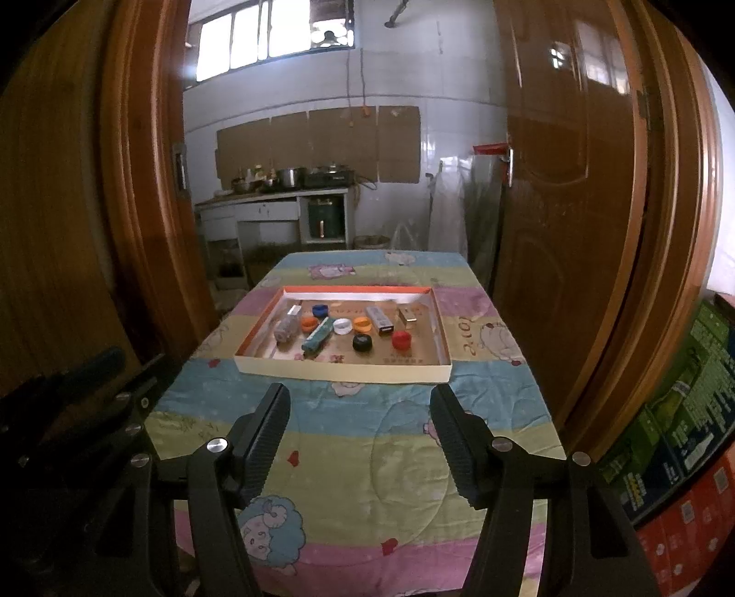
Query: is point x=251, y=309 more distant from the lens than point x=445, y=161
Return a boolean.
Result: false
Query: Estimate depth: point x=486, y=254.
Result: 151 cm
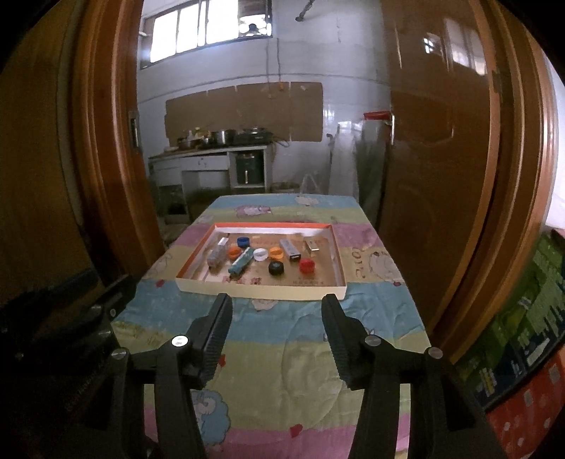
Query: is point x=209, y=119 more distant from the lens than point x=290, y=302
Return a boolean.
Result: true
Query: Estimate depth: point x=113, y=125.
Result: 28 cm
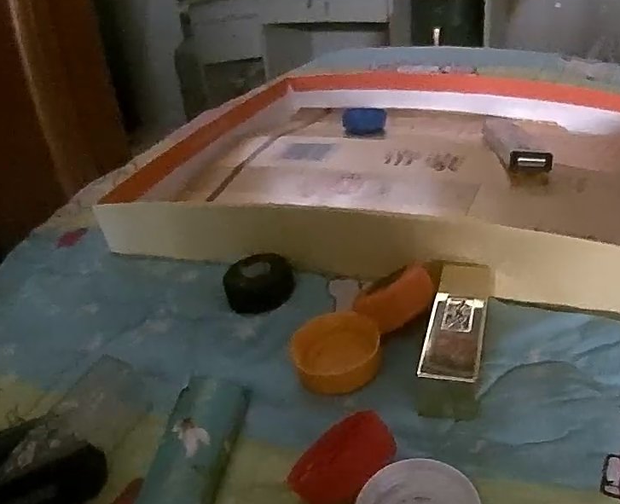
Query: is point x=434, y=279 more distant from the lens than point x=202, y=49
Return a boolean.
Result: false
Query: Estimate depth: point x=122, y=72.
Result: 277 cm
